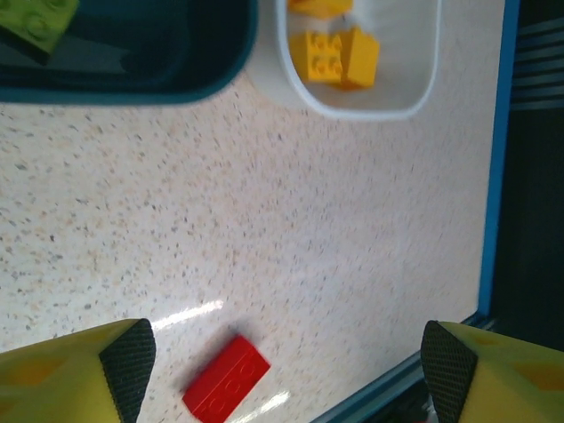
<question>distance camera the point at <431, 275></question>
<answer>18.1 inches</answer>
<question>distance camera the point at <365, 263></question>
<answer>14.7 inches</answer>
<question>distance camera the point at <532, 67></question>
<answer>20.2 inches</answer>
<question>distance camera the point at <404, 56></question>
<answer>11.6 inches</answer>
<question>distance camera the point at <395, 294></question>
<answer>16.3 inches</answer>
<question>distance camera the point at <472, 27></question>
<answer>17.1 inches</answer>
